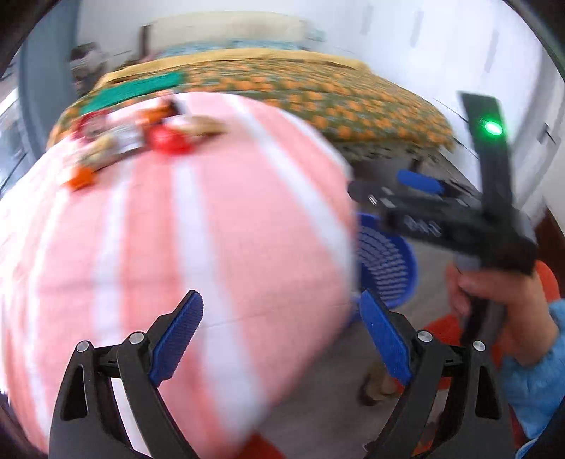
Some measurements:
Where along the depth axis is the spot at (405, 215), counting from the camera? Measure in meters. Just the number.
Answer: 0.111
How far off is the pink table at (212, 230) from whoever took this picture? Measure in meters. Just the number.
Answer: 0.169
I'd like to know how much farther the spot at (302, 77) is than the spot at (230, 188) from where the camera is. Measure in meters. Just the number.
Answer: 0.399
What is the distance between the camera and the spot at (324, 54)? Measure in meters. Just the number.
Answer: 1.087
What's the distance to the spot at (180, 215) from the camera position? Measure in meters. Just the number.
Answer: 0.175
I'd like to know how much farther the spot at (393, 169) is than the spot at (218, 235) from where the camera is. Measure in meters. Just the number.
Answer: 1.009
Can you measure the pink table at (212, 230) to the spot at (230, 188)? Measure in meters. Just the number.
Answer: 0.054
